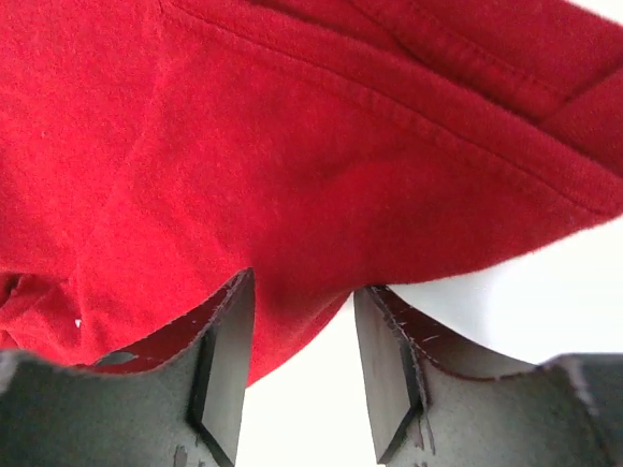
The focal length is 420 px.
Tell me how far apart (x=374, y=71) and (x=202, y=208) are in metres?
0.070

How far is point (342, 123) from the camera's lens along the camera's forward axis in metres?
0.110

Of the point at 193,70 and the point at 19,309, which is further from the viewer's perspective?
the point at 19,309

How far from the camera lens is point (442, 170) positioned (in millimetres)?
104

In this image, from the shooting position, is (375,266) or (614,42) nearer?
(614,42)

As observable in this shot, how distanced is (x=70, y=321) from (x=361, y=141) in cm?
16.3

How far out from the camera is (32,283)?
19.1cm

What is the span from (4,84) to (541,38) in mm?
185

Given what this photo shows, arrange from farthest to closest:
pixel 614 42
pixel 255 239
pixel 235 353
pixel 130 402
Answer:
1. pixel 255 239
2. pixel 235 353
3. pixel 614 42
4. pixel 130 402

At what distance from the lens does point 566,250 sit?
115mm

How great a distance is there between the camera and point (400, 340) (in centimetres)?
8.5

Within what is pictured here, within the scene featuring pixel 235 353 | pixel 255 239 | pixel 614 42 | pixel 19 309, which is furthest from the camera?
pixel 19 309

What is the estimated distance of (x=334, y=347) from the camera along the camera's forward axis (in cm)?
16.4

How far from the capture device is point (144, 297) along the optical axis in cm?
16.9

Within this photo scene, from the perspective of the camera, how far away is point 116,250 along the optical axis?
0.163 meters

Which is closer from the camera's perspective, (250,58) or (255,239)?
(250,58)

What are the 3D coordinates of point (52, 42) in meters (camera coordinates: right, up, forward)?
(-0.089, 0.066, 0.141)

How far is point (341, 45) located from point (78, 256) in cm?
14.3

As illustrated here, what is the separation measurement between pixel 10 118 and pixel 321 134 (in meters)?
0.138

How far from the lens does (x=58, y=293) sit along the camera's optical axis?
19.1 cm

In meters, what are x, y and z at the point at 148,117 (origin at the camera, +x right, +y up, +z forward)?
(-0.053, 0.038, 0.135)

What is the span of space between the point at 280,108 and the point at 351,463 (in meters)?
0.159

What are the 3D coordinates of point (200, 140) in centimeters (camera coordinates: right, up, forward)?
(-3.4, 2.9, 12.8)
